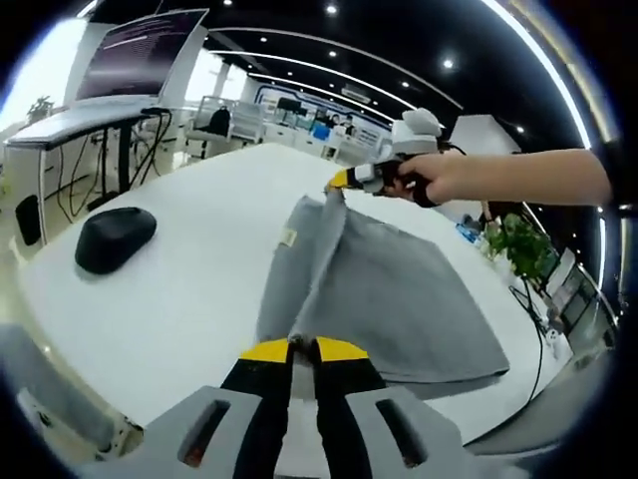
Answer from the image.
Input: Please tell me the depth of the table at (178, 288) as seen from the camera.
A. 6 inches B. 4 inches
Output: A. 6 inches
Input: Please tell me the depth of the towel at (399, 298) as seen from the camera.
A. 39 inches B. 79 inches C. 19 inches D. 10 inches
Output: D. 10 inches
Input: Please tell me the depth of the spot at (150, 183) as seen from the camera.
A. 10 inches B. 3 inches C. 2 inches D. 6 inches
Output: A. 10 inches
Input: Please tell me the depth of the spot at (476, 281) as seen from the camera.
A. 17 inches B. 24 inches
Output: A. 17 inches
